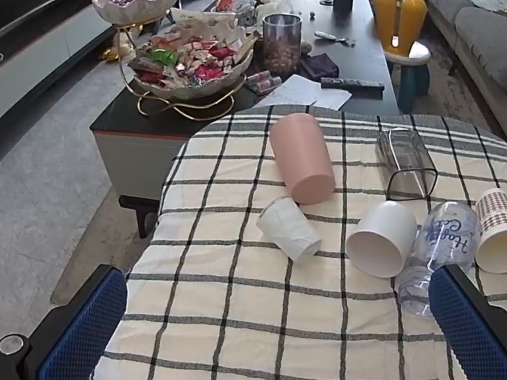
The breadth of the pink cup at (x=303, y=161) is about 6.5 centimetres.
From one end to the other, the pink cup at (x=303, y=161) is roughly 12.1 centimetres.
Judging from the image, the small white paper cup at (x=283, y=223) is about 7.2 centimetres long.
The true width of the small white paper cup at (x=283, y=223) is 4.3 centimetres.
